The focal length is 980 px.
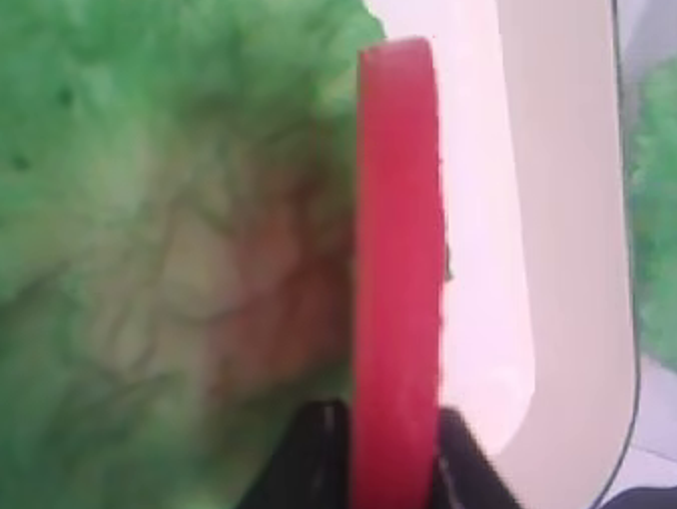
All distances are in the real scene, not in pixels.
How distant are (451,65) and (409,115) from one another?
12.1cm

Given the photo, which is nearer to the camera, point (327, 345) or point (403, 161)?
point (403, 161)

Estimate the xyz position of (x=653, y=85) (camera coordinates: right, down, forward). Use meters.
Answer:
(0.081, -0.043, 0.248)

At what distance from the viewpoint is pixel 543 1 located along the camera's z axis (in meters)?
0.211

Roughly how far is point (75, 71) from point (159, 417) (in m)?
0.053

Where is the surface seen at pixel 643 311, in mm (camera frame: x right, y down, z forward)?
(81, 15, 258)

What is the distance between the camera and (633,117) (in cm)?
25.0

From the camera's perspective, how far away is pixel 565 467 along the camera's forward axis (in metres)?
0.247

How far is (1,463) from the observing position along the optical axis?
132 mm

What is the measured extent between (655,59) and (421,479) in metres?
0.176

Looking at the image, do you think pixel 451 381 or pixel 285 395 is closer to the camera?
pixel 285 395

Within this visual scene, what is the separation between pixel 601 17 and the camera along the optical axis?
207mm

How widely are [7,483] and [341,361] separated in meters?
0.059

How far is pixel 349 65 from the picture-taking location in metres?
0.160

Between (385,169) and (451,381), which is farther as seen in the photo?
(451,381)

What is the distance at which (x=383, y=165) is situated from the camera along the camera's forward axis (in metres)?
0.092

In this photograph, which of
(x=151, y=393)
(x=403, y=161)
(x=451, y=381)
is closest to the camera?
(x=403, y=161)

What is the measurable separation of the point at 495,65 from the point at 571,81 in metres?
0.017

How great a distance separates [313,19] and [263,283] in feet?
0.139

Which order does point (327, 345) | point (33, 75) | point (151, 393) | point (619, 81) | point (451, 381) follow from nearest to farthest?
1. point (33, 75)
2. point (151, 393)
3. point (327, 345)
4. point (619, 81)
5. point (451, 381)

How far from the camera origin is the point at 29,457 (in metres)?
0.135

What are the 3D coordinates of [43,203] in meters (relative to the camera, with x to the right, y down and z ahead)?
(-0.038, -0.007, 0.129)

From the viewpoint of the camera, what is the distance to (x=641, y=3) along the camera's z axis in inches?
8.67
